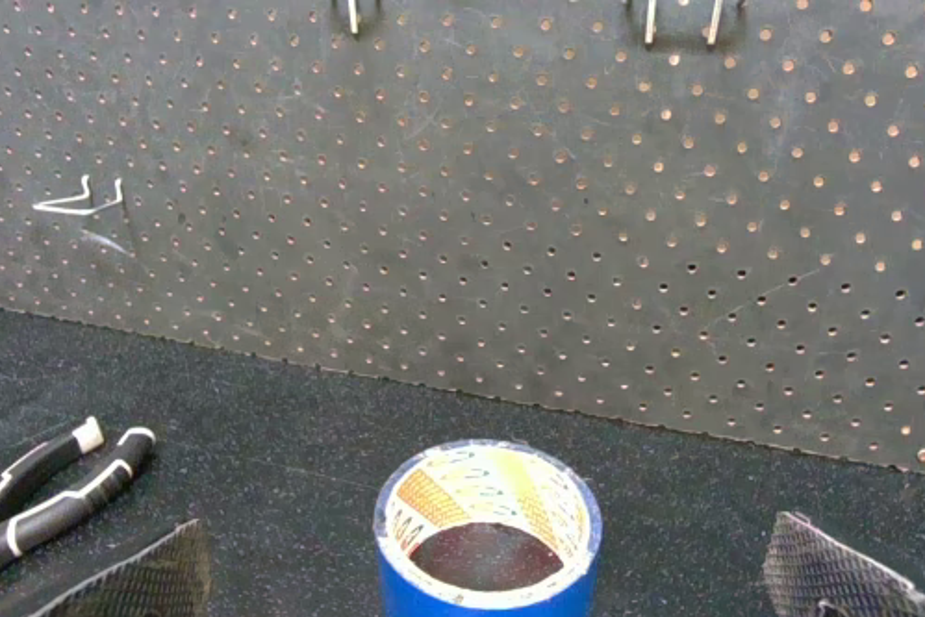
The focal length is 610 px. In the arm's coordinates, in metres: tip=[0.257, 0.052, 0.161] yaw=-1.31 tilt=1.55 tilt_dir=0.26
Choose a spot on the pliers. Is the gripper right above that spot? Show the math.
Pliers: at (34, 530)
Going straight down, the gripper lands: below the picture
Offset right in the picture ≈ -0.213 m
Offset up in the picture ≈ 0.127 m
Picture right, in the arm's axes = (cos(yaw), sin(yaw)) = (cos(-1.31), sin(-1.31)) = (0.258, -0.966)
Picture up, in the arm's axes = (-sin(yaw), cos(yaw)) = (0.966, 0.258)
Move = offset right × picture right + offset up × picture up = -0.213 × (0.258, -0.966) + 0.127 × (0.966, 0.258) = (0.068, 0.239) m
Target = tip + move = (0.257, 0.052) + (0.068, 0.239) = (0.325, 0.291) m
Length of the move = √(0.068² + 0.239²) = 0.248 m
Lined up (within 0.02 m)? 0.248 ≥ 0.02, so no
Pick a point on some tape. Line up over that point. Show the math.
Tape: at (490, 549)
Going straight down, the gripper lands: below the picture
Offset right in the picture ≈ 0.002 m
Offset up in the picture ≈ 0.131 m
Picture right, in the arm's axes = (cos(yaw), sin(yaw)) = (cos(-1.31), sin(-1.31)) = (0.258, -0.966)
Picture up, in the arm's axes = (-sin(yaw), cos(yaw)) = (0.966, 0.258)
Move = offset right × picture right + offset up × picture up = 0.002 × (0.258, -0.966) + 0.131 × (0.966, 0.258) = (0.127, 0.032) m
Target = tip + move = (0.257, 0.052) + (0.127, 0.032) = (0.384, 0.084) m
Length of the move = √(0.127² + 0.032²) = 0.131 m
Lined up before the move (within 0.02 m)? 0.131 ≥ 0.02, so no
